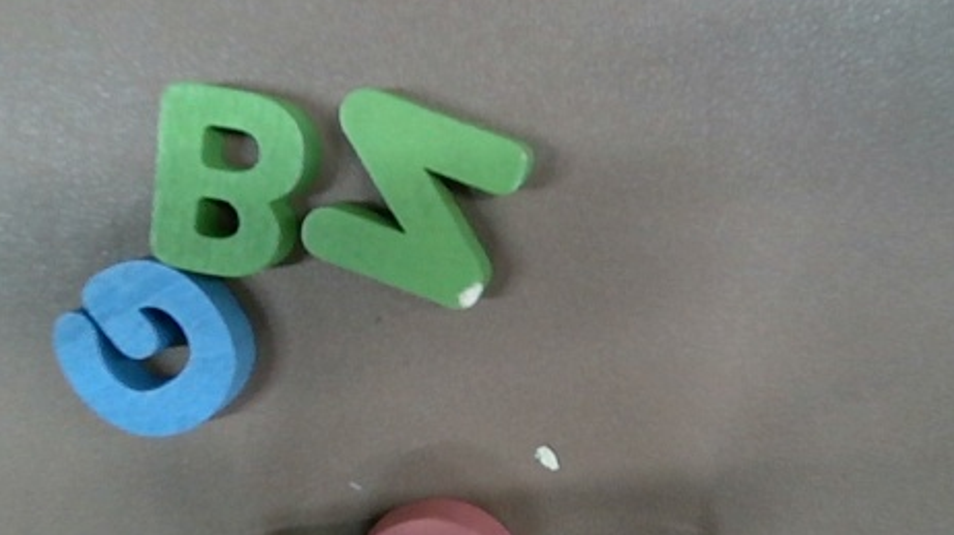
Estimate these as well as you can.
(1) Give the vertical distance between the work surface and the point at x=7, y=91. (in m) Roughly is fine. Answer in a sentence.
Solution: Its height is 0.00 metres.
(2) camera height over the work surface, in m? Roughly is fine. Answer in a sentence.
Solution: The camera is at 0.14 metres.
